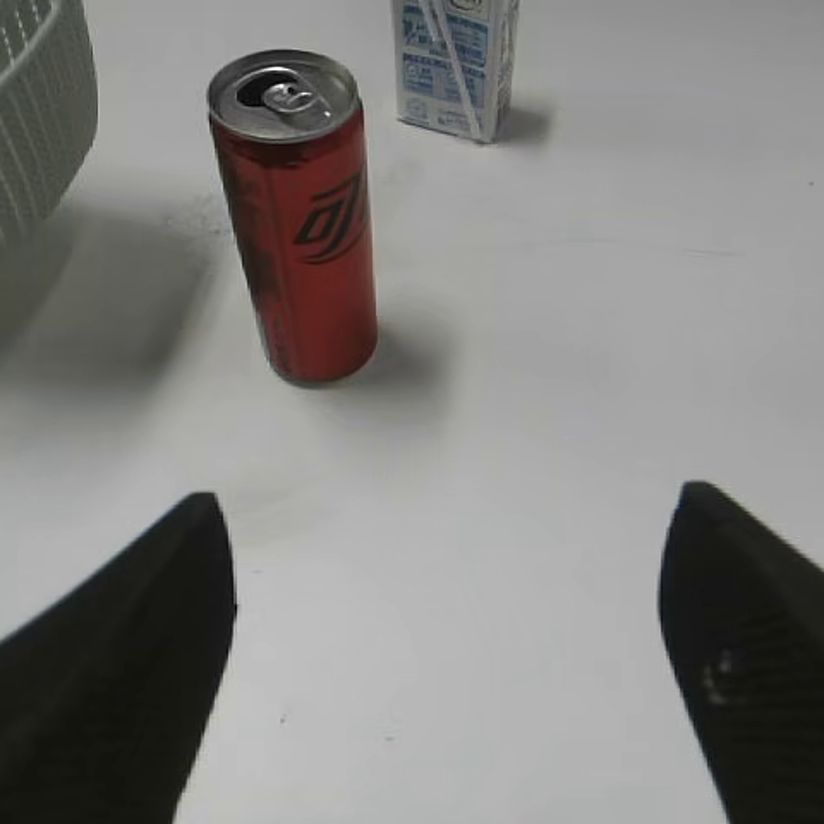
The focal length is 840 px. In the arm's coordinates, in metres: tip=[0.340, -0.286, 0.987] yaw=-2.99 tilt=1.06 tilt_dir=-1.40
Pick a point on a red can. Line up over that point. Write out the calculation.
Red can: at (287, 115)
Going straight down, the gripper lands at: (464, 806)
Offset right in the image: about -0.054 m
Offset up in the image: about 0.192 m
Image right, in the arm's axes = (cos(yaw), sin(yaw)) = (cos(-2.99), sin(-2.99)) = (-0.989, -0.151)
Image up, in the arm's axes = (-sin(yaw), cos(yaw)) = (0.151, -0.989)
Move = offset right * image right + offset up * image up = -0.054 * (-0.989, -0.151) + 0.192 * (0.151, -0.989) = (0.082, -0.182) m
Goal = tip + move = (0.340, -0.286) + (0.082, -0.182) = (0.422, -0.468) m
Length of the move = sqrt(0.082^2 + (-0.182)^2) = 0.200 m
Lined up to begin with (within 0.02 m)? 0.200 >= 0.02, so no
